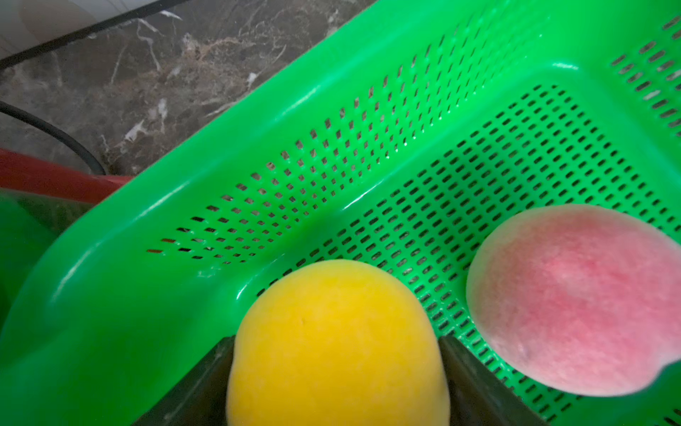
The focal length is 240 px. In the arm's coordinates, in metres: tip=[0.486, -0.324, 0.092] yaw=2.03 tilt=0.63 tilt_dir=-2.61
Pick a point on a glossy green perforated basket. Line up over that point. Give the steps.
Glossy green perforated basket: pixel (332, 110)
Spot straight below the gripper: (338, 346)
Gap right in the picture ~ -0.002 m
Gap up in the picture ~ 0.087 m
Picture right, in the arm's axes = (cos(yaw), sin(yaw)) = (cos(2.03), sin(2.03)) = (-0.443, 0.896)
Picture up, in the arm's axes = (-sin(yaw), cos(yaw)) = (-0.896, -0.443)
Move = gap right * picture right + gap up * picture up = -0.002 * (-0.443, 0.896) + 0.087 * (-0.896, -0.443) = (-0.077, -0.040) m
Goal = tip + move = (0.486, -0.324) + (-0.077, -0.040) = (0.409, -0.364) m
Distance to move = sqrt((-0.077)**2 + (-0.040)**2) = 0.087 m
Lined up before moving (within 0.02 m)? 0.087 >= 0.02, so no
